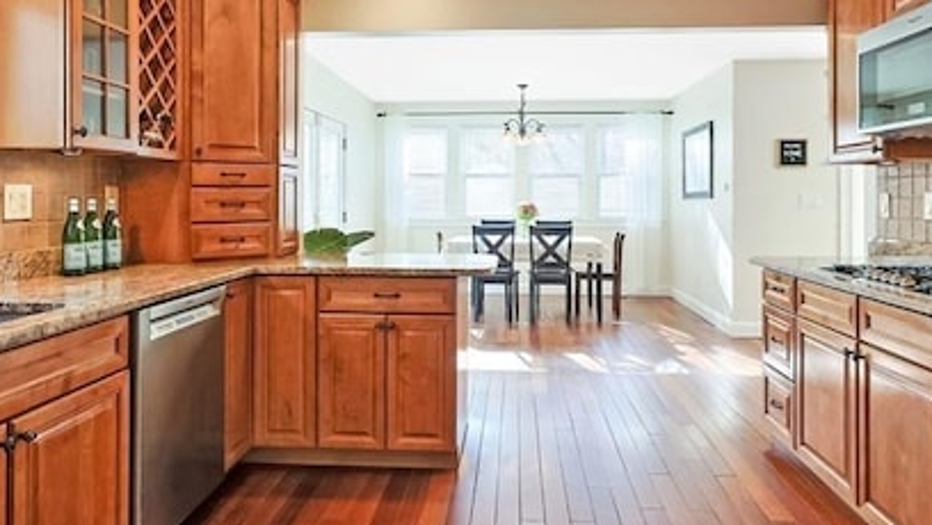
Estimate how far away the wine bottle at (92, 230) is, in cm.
260.8
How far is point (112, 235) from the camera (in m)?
2.709
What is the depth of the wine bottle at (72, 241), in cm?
251.8
